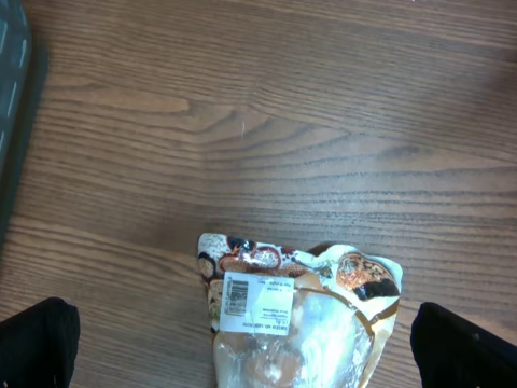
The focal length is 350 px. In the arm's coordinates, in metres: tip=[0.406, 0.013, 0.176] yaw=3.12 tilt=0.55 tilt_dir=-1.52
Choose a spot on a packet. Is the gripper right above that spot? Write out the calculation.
Packet: at (302, 306)
Where the gripper would land: (248, 263)
Offset right in the image ≈ 0.038 m
Offset up in the image ≈ -0.030 m
Image right, in the arm's axes = (cos(yaw), sin(yaw)) = (cos(3.12), sin(3.12)) = (-1.000, 0.022)
Image up, in the arm's axes = (-sin(yaw), cos(yaw)) = (-0.022, -1.000)
Move = offset right × image right + offset up × image up = 0.038 × (-1.000, 0.022) + (-0.030) × (-0.022, -1.000) = (-0.037, 0.031) m
Goal = tip + move = (0.406, 0.013) + (-0.037, 0.031) = (0.369, 0.044) m
Distance to move = √((-0.037)² + 0.031²) = 0.048 m
Lined up (within 0.02 m)? 0.048 ≥ 0.02, so no
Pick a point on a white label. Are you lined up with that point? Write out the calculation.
White label: at (256, 295)
Where the gripper would land: (248, 263)
Offset right in the image ≈ 0.005 m
Offset up in the image ≈ -0.022 m
Image right, in the arm's axes = (cos(yaw), sin(yaw)) = (cos(3.12), sin(3.12)) = (-1.000, 0.022)
Image up, in the arm's axes = (-sin(yaw), cos(yaw)) = (-0.022, -1.000)
Move = offset right × image right + offset up × image up = 0.005 × (-1.000, 0.022) + (-0.022) × (-0.022, -1.000) = (-0.005, 0.022) m
Goal = tip + move = (0.406, 0.013) + (-0.005, 0.022) = (0.401, 0.035) m
Distance to move = √((-0.005)² + 0.022²) = 0.023 m
Lined up (within 0.02 m)? 0.023 ≥ 0.02, so no
